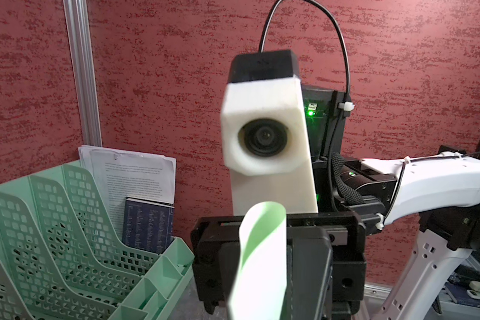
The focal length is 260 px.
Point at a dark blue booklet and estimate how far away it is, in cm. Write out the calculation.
Location: (149, 216)
Edge pixels: (123, 222), (172, 230)
Size in the image = sqrt((172 - 123)**2 + (230 - 222)**2) = 50 px
True size ~ 13.1 cm
Depth = focal length * true size / size in the image = 260 * 13.1 / 50 = 68.1 cm
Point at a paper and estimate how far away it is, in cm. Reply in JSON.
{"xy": [128, 174], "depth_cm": 69.3}
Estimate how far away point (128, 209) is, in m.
0.70
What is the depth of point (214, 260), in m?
0.14
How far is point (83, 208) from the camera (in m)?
0.66
